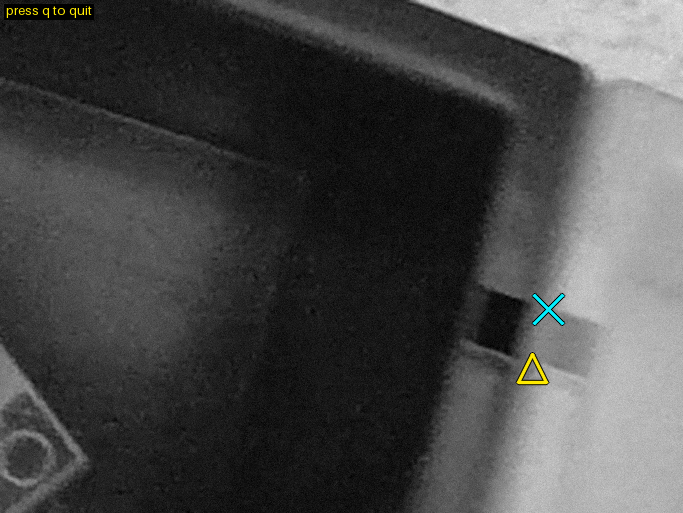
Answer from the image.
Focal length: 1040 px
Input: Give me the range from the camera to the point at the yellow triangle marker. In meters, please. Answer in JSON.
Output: {"answer_m": 0.132}
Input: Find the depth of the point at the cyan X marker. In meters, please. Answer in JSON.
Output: {"answer_m": 0.133}
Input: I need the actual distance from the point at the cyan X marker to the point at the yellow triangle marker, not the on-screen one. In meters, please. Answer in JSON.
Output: {"answer_m": 0.008}
